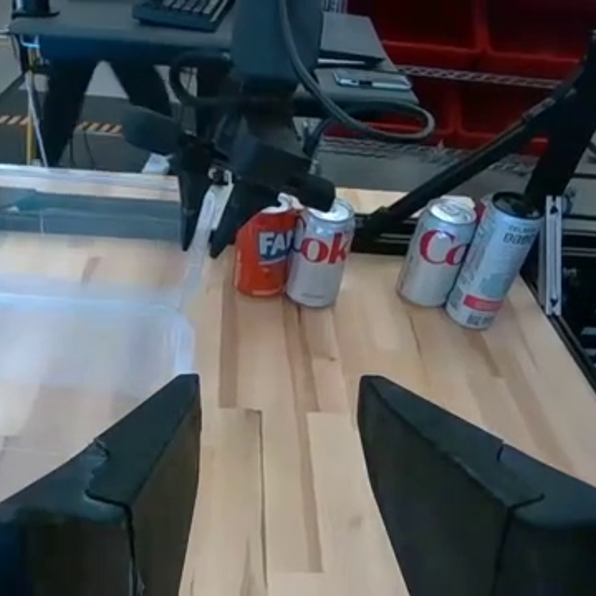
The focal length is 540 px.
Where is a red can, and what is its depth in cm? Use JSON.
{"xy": [264, 237], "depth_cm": 59.3}
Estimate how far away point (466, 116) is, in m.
2.479
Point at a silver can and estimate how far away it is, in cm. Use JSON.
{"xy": [444, 232], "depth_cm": 60.2}
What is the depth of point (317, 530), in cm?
43.6
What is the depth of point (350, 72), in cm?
112.0
